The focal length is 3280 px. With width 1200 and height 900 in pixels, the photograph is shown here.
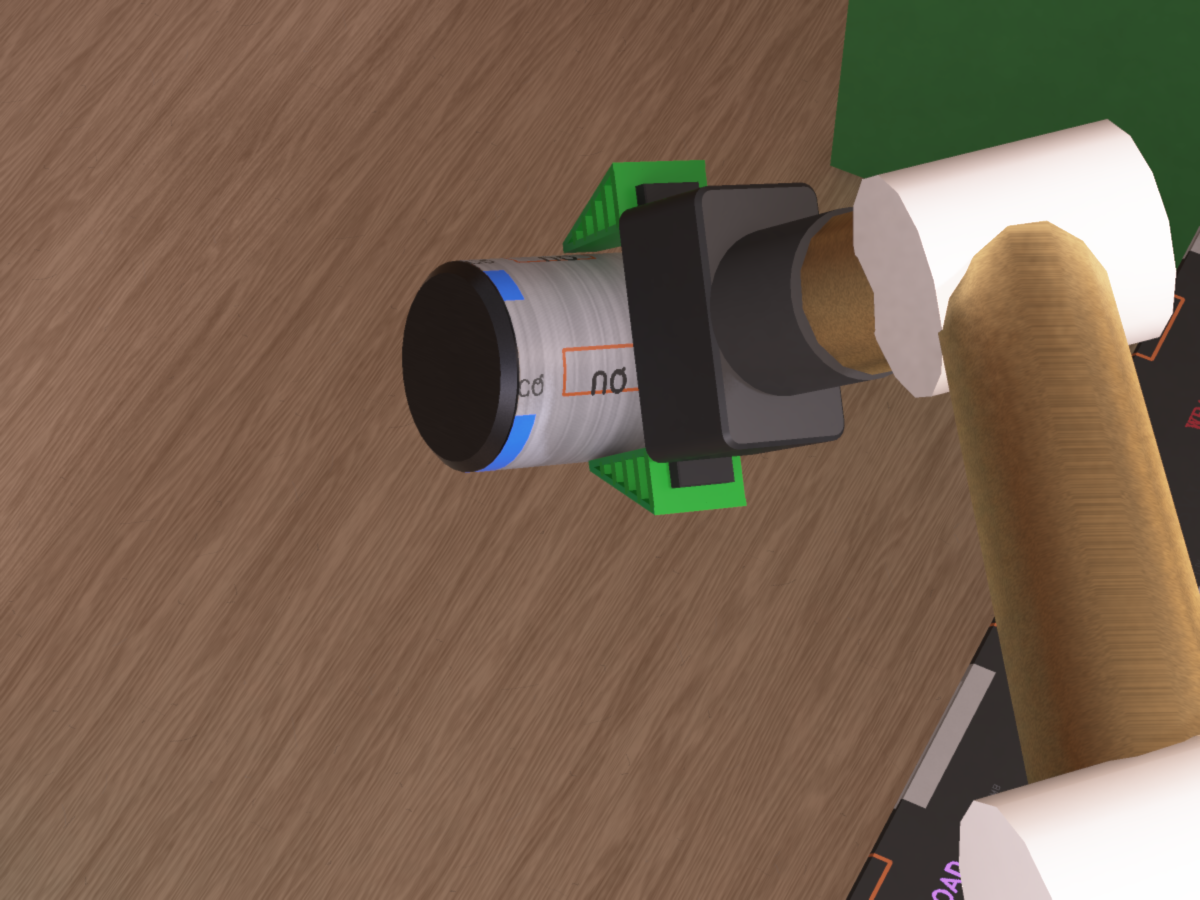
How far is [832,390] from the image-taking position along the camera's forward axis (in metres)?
1.087

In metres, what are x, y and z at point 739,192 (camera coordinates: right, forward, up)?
(0.046, 1.074, 0.084)

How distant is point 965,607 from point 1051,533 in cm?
178.0

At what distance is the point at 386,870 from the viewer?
95.91 inches

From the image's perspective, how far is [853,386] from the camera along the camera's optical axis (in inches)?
107.64

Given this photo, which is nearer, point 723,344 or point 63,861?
point 723,344

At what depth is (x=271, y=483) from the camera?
2657 mm

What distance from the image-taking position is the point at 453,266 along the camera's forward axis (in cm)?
114.0

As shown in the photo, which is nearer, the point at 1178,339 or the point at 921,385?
the point at 921,385

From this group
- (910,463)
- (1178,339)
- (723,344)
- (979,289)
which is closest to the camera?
(979,289)

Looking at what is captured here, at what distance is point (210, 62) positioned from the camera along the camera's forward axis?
2.950 metres

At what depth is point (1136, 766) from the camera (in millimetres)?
741

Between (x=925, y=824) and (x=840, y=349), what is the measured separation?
41.1 centimetres

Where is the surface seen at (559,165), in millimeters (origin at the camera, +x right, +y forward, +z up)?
(-36, 2882, 250)

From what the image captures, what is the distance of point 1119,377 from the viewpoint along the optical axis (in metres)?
0.888

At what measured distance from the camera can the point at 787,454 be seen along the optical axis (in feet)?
8.818

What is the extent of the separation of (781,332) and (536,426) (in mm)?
127

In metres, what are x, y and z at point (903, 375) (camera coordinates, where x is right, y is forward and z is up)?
(0.091, 0.984, 0.022)

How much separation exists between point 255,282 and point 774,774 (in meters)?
0.647

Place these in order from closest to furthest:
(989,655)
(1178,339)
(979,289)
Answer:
(979,289), (989,655), (1178,339)

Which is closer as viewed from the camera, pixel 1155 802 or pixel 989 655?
pixel 1155 802

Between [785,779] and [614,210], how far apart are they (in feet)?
4.642

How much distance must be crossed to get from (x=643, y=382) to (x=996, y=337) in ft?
0.708
